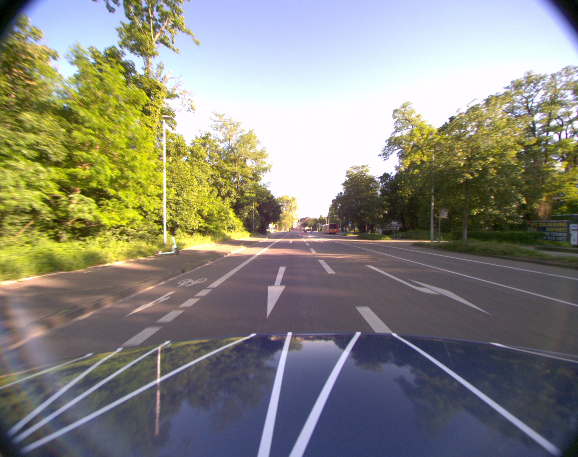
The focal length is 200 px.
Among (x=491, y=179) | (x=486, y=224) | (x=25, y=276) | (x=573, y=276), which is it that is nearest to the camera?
(x=25, y=276)

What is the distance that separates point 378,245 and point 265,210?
96.2ft

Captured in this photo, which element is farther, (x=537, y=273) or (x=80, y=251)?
(x=80, y=251)

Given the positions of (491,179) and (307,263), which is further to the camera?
(491,179)

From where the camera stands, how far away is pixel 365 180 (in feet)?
113

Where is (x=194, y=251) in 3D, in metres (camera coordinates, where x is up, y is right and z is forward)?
(-1.42, -6.67, 14.16)

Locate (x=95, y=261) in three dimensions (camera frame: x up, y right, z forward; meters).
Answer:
(-1.21, -7.67, 8.00)

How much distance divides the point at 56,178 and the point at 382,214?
36.3 meters

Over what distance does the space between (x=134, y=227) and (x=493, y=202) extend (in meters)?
24.9

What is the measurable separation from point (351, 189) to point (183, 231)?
25546mm

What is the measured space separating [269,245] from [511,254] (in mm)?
17324

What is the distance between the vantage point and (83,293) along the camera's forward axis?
5.30 meters

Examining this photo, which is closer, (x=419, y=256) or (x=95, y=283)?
(x=95, y=283)

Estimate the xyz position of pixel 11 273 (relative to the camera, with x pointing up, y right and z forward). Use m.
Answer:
(-1.21, -7.86, 5.73)

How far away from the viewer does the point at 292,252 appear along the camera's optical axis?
1429 cm

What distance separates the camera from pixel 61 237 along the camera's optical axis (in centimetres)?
913

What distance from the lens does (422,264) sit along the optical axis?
30.4 feet

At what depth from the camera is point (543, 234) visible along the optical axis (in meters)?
21.8

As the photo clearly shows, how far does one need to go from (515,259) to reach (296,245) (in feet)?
47.1

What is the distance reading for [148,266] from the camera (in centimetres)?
879

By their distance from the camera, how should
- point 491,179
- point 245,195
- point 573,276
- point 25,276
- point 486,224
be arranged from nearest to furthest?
1. point 25,276
2. point 573,276
3. point 491,179
4. point 486,224
5. point 245,195

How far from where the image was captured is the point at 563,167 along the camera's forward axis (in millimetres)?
25885

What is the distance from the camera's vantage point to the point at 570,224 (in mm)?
20407
